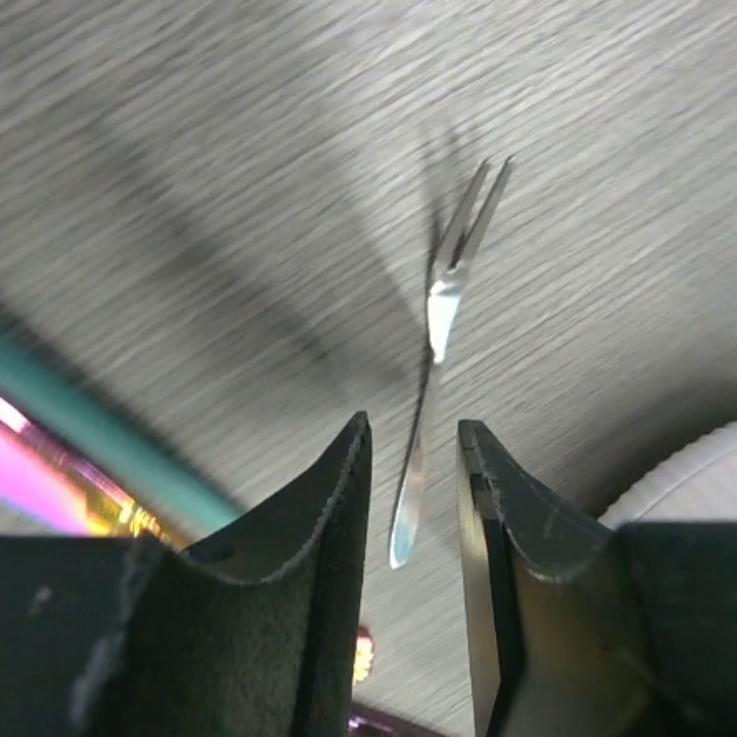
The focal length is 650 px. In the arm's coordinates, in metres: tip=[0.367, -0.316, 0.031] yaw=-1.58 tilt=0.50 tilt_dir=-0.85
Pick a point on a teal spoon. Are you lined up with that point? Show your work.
Teal spoon: at (138, 463)
Spot straight below the gripper: (396, 388)
Gap right in the image ≈ -0.061 m
Gap up in the image ≈ -0.004 m
Image right, in the arm's axes = (cos(yaw), sin(yaw)) = (cos(-1.58), sin(-1.58)) = (-0.009, -1.000)
Image up, in the arm's axes = (-sin(yaw), cos(yaw)) = (1.000, -0.009)
Move = gap right × image right + gap up × image up = -0.061 × (-0.009, -1.000) + (-0.004) × (1.000, -0.009) = (-0.003, 0.061) m
Target = tip + move = (0.367, -0.316) + (-0.003, 0.061) = (0.364, -0.255) m
Length of the move = √((-0.003)² + 0.061²) = 0.061 m
Lined up (within 0.02 m)? 0.061 ≥ 0.02, so no
